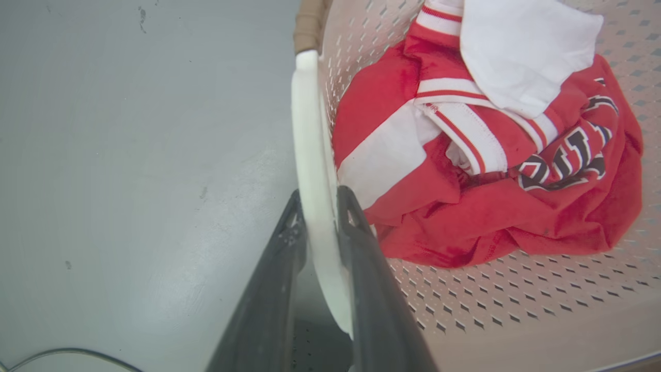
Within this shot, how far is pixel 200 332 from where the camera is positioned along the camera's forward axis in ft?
1.343

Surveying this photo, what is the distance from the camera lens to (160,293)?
1.317 ft

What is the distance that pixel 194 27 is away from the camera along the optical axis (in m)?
0.385

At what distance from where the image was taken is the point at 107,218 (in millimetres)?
389

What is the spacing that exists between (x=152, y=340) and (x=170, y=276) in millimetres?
115

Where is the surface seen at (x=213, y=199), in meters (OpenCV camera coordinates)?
(-0.189, 0.035, 0.404)

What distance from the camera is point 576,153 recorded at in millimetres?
196

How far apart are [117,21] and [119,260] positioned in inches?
14.85

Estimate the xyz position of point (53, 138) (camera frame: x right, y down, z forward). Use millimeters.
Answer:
(-438, -62, 374)

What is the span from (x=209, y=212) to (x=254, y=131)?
0.149m

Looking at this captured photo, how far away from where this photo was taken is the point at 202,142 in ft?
1.304

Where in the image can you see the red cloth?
(464, 221)

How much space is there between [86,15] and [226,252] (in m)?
0.433

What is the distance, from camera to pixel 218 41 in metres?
0.390

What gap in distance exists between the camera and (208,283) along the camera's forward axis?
0.408 m
